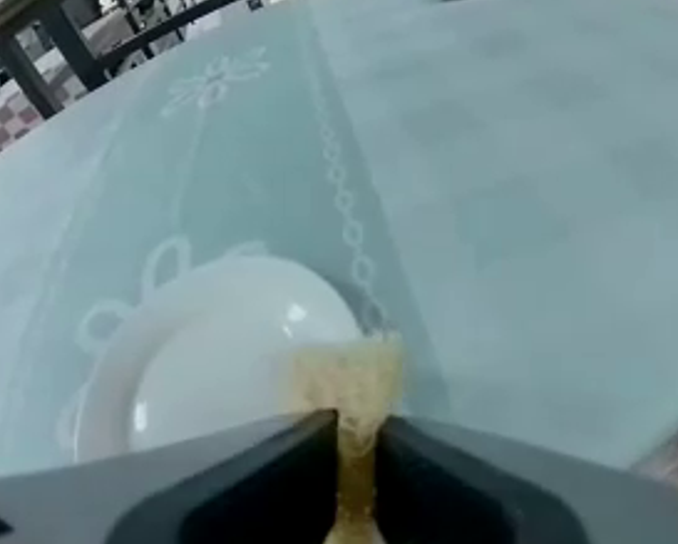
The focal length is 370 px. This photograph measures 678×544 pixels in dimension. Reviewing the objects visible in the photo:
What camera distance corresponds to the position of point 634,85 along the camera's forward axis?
0.683ft

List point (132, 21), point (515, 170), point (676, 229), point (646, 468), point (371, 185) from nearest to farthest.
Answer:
point (646, 468), point (676, 229), point (515, 170), point (371, 185), point (132, 21)

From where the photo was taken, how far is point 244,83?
38.2 centimetres

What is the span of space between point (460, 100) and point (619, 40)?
0.177 m

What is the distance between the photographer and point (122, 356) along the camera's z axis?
0.188m

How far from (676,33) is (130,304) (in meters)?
0.509

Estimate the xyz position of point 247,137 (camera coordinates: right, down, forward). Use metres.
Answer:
(-0.079, -0.113, 0.303)

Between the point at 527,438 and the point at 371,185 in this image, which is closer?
the point at 527,438

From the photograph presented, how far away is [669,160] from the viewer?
165 millimetres

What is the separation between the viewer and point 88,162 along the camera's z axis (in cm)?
39.2

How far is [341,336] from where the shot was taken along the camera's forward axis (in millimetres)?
159

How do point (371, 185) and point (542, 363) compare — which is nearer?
point (542, 363)

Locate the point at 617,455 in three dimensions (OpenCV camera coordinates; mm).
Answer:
(96, 67, 107)

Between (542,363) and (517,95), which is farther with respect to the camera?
(517,95)

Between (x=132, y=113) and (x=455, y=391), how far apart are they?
0.512m

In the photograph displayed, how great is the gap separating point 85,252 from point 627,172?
384 mm

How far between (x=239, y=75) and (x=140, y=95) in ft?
0.639

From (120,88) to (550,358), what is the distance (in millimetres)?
711

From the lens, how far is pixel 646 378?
0.116 m

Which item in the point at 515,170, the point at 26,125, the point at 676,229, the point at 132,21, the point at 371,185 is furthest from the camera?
the point at 132,21

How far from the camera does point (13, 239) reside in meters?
0.344

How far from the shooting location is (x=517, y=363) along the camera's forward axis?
0.452 feet

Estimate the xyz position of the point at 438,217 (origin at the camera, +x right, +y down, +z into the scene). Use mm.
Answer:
(53, -29, 193)
